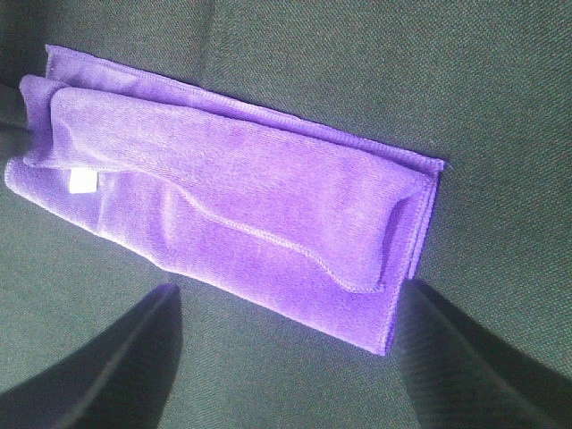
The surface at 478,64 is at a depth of 250 mm.
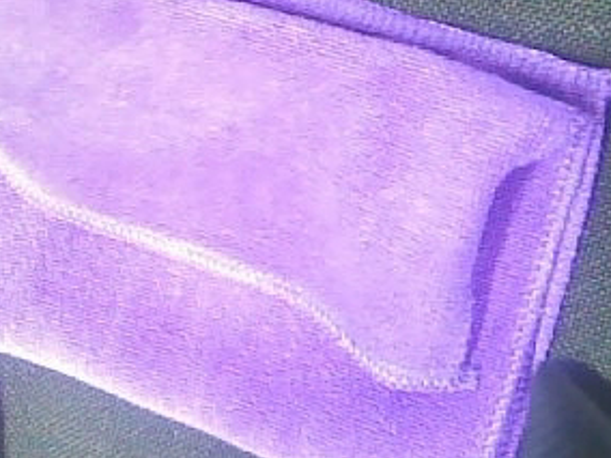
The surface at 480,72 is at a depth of 259 mm.
